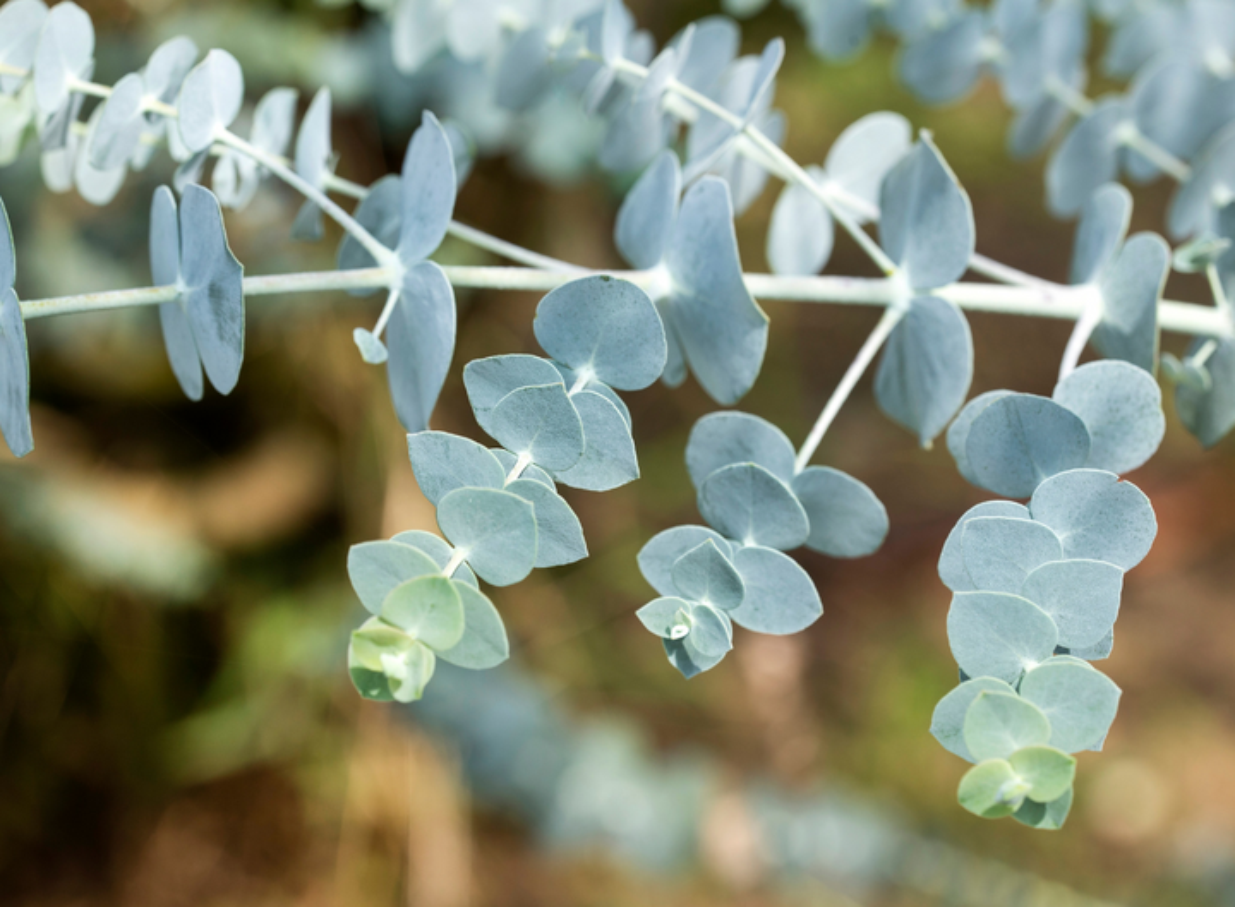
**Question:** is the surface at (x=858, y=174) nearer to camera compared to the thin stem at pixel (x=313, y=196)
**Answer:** no

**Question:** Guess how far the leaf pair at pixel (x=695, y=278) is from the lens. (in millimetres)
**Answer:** 323 millimetres

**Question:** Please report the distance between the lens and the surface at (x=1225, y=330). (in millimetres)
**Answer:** 365 millimetres

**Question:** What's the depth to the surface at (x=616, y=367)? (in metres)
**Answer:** 0.295 metres

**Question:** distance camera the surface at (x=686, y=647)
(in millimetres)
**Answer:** 273 millimetres

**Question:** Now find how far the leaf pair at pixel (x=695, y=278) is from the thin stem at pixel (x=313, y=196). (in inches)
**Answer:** 4.8 inches

